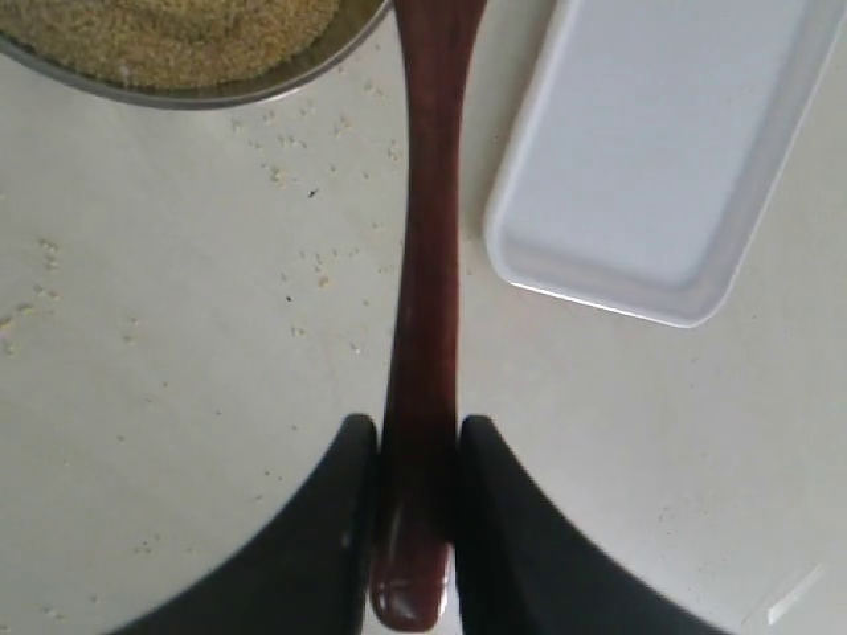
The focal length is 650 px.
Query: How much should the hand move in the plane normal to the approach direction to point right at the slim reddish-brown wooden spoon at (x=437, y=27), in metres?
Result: right: 0.003 metres / up: 0.075 metres
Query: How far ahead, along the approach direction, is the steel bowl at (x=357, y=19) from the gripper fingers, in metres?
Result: approximately 0.092 metres
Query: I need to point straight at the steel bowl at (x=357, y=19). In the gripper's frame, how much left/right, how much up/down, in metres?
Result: left: 0.016 metres / up: 0.078 metres
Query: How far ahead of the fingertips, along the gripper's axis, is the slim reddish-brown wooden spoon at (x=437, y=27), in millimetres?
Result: approximately 12 millimetres
